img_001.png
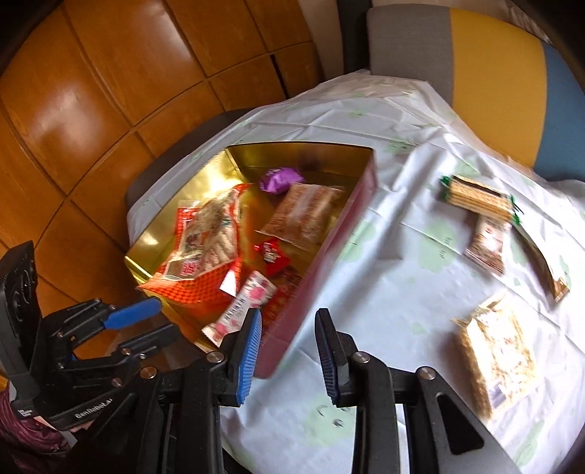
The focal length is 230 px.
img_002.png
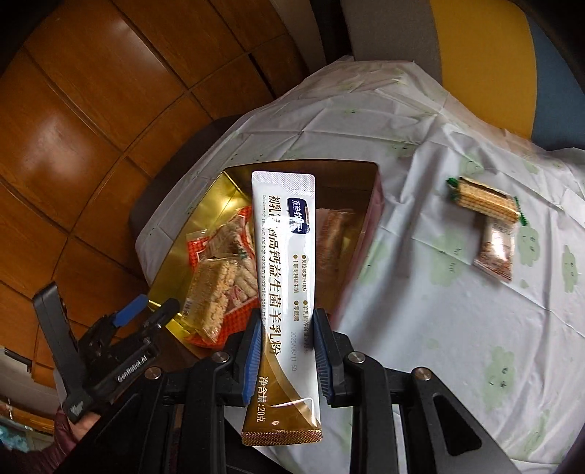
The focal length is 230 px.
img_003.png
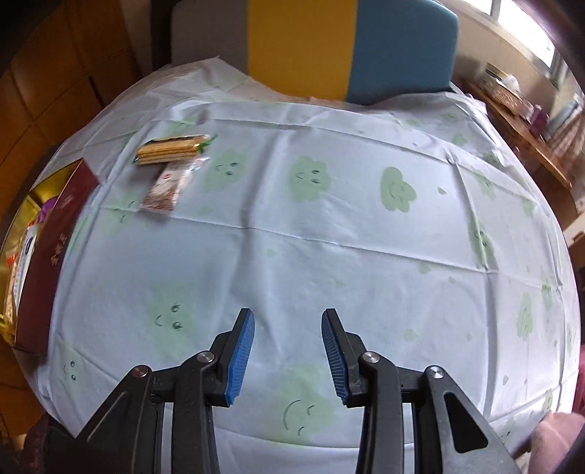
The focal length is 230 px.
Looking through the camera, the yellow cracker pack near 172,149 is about 21.3 cm away.
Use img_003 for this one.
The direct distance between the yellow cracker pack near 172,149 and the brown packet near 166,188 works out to 5.3 cm.
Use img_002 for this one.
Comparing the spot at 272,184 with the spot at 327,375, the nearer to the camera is the spot at 327,375.
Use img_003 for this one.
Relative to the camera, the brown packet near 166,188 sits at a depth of 20.2 cm.
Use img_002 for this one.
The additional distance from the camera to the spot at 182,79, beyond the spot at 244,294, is 38.0 cm.
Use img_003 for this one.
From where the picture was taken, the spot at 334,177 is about 22.5 cm away.
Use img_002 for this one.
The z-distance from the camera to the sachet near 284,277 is 11.8 cm.
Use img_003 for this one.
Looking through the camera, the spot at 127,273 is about 17.4 cm away.
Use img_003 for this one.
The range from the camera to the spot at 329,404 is 13.2 cm.
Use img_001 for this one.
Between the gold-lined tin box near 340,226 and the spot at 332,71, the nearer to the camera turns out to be the gold-lined tin box near 340,226.
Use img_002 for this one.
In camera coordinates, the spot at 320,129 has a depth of 38.9 cm.
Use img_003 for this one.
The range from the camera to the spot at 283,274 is 17.8 cm.
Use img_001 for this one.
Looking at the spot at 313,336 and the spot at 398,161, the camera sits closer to the spot at 313,336.
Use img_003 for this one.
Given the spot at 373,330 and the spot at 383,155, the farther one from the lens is the spot at 383,155.
